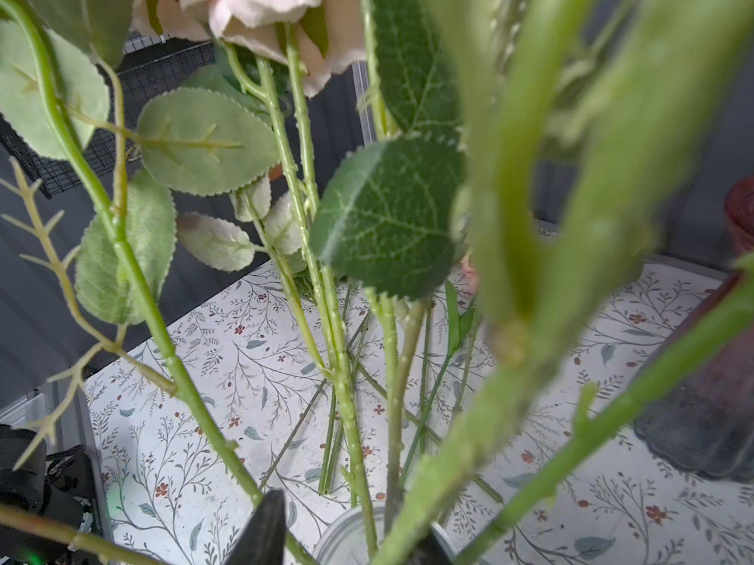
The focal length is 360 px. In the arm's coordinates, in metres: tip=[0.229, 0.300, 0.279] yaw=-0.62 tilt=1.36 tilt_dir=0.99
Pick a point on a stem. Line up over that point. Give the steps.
Stem: pixel (189, 396)
Spot straight below the gripper: below the image
Gap right in the image ≈ -0.045 m
Gap up in the image ≈ 0.032 m
Image right, in the arm's axes = (cos(yaw), sin(yaw)) = (cos(-0.62), sin(-0.62)) = (0.814, -0.581)
Image up, in the arm's axes = (-sin(yaw), cos(yaw)) = (0.581, 0.814)
Move = gap right × image right + gap up × image up = -0.045 × (0.814, -0.581) + 0.032 × (0.581, 0.814) = (-0.018, 0.052) m
Target = tip + move = (0.229, 0.300) + (-0.018, 0.052) = (0.211, 0.352) m
Length of the move = √((-0.018)² + 0.052²) = 0.055 m
Already lined up (within 0.02 m)? 0.055 ≥ 0.02, so no
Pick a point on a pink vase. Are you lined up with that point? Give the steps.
Pink vase: pixel (727, 426)
Spot straight below the gripper: below the image
Gap right in the image ≈ 0.255 m
Gap up in the image ≈ 0.104 m
Image right, in the arm's axes = (cos(yaw), sin(yaw)) = (cos(-0.62), sin(-0.62)) = (0.814, -0.581)
Image up, in the arm's axes = (-sin(yaw), cos(yaw)) = (0.581, 0.814)
Move = gap right × image right + gap up × image up = 0.255 × (0.814, -0.581) + 0.104 × (0.581, 0.814) = (0.268, -0.063) m
Target = tip + move = (0.229, 0.300) + (0.268, -0.063) = (0.497, 0.237) m
Length of the move = √(0.268² + (-0.063)²) = 0.275 m
Lined up (within 0.02 m)? 0.275 ≥ 0.02, so no
